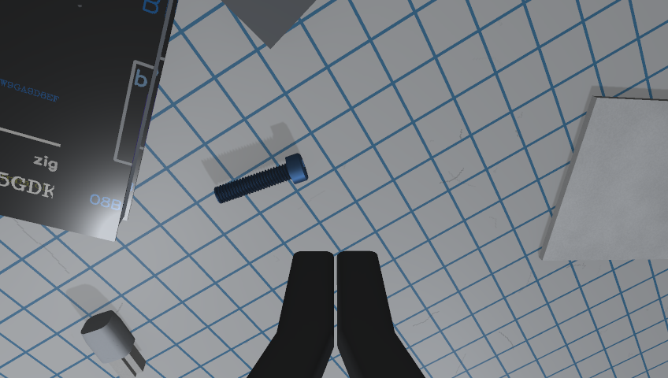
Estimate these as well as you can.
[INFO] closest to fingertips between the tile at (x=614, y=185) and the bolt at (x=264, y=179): The bolt.
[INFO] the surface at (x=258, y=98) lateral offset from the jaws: 3 cm to the left.
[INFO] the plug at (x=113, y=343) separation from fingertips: 16 cm.
